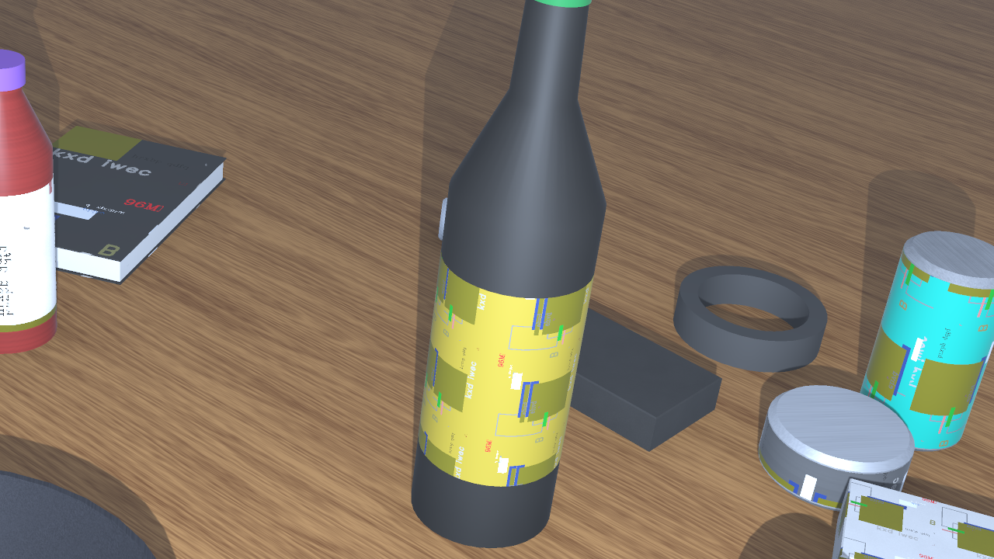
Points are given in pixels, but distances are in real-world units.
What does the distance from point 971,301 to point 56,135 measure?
69.0cm

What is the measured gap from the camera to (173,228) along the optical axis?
39.14 inches

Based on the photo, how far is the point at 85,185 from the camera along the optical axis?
1.00 metres

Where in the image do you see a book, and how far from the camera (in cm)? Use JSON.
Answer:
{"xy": [122, 199], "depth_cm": 98.5}

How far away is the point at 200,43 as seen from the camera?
1.32 m

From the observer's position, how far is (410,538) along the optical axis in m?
0.74

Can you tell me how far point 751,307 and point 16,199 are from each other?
49.9 cm

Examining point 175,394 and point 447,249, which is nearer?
point 447,249

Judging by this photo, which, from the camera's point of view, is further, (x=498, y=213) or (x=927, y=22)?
(x=927, y=22)

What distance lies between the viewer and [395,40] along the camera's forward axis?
1.39m

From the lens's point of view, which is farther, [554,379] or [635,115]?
[635,115]

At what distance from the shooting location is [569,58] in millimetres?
635

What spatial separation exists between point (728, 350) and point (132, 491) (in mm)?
393

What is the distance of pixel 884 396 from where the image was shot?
862mm

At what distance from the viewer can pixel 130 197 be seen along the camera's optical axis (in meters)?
0.99

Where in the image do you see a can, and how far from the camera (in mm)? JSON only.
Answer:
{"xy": [832, 444], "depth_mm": 799}

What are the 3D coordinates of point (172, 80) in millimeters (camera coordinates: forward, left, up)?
(1231, 281, 172)

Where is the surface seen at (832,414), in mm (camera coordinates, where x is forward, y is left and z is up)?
(827, -195, -78)

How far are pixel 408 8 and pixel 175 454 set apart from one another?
0.81m
